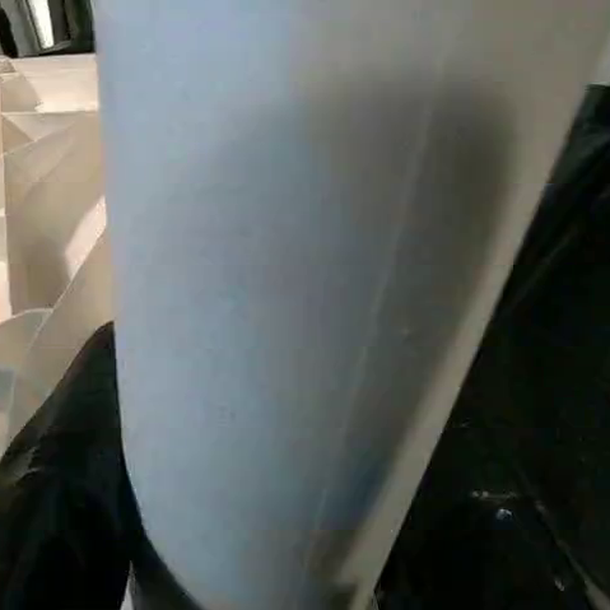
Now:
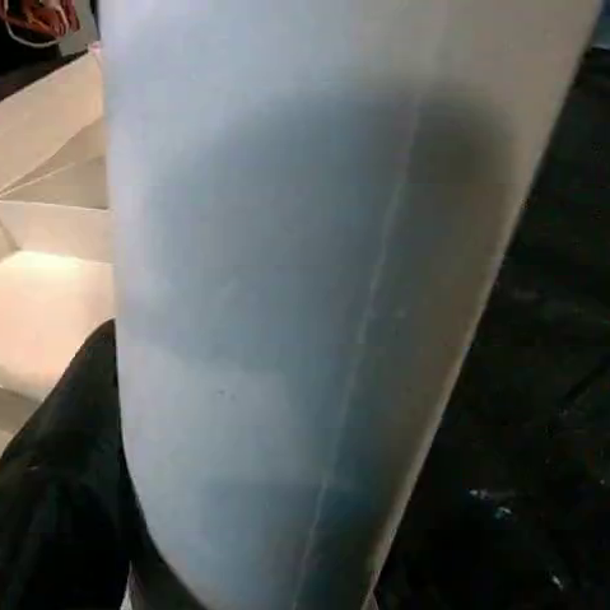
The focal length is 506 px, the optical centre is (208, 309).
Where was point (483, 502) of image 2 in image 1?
on the gripper
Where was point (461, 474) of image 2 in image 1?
on the gripper
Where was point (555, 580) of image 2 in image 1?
on the gripper
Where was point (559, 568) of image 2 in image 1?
on the gripper
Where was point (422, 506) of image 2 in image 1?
on the gripper
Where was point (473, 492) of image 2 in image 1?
on the gripper
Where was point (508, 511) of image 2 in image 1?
on the gripper
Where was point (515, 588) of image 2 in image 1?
on the gripper
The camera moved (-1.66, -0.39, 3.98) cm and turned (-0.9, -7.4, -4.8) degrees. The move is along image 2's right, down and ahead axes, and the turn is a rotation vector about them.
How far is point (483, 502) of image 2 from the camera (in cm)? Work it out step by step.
In image 1: it moves with the camera, so can't triangulate
Depth by eye ≈ 6.2 cm
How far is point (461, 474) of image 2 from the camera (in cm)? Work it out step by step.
In image 1: it moves with the camera, so can't triangulate
Depth by eye ≈ 6.5 cm
